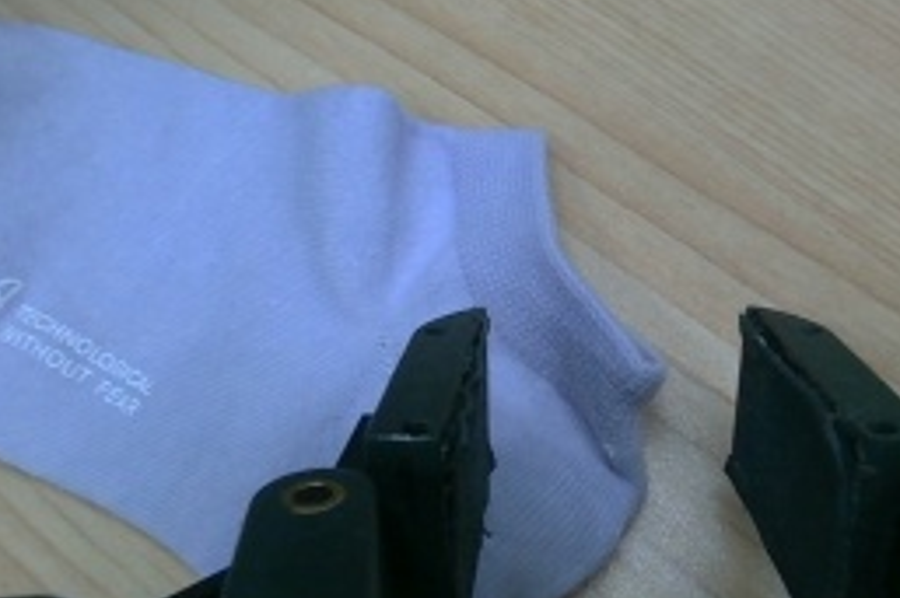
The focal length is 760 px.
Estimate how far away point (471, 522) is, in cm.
8.0
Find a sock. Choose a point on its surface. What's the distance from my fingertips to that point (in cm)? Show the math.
Where the fingertips would meet: at (612, 365), depth ~ 11.2 cm
Sock: at (141, 250), depth ~ 13.7 cm
Forward = object depth - fingertip depth = 13.7 - 11.2 = 2.5 cm
Right of the fingertips ~ -8.3 cm
Down from the fingertips ~ -1.9 cm
Straight-line distance = sqrt(forward**2 + right**2 + down**2) = sqrt(2.5**2 + (-8.3)**2 + (-1.9)**2) = 8.9 cm
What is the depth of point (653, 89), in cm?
14.9
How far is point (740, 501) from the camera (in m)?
0.114
